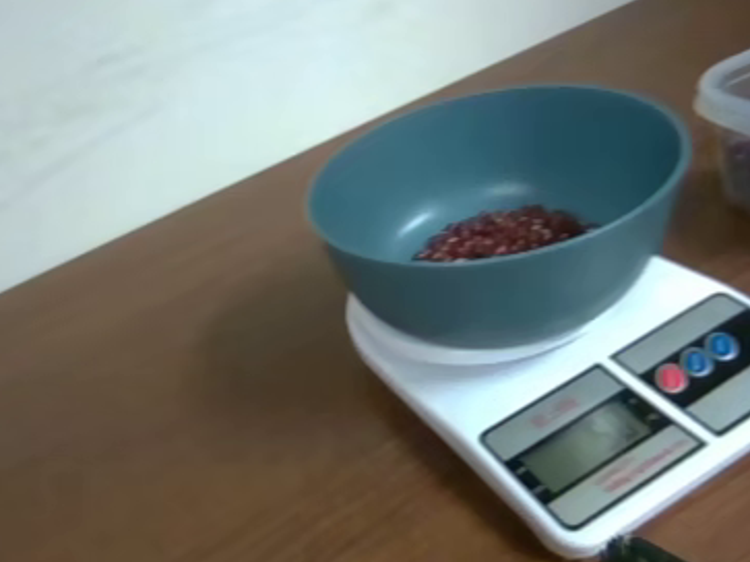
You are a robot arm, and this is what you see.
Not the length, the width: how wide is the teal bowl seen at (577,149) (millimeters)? approximately 137 millimeters
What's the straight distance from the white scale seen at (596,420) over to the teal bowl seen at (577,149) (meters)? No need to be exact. approximately 0.15 meters
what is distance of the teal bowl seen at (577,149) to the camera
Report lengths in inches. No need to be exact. approximately 14 inches
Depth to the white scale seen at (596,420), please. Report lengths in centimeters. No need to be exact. approximately 28 centimeters
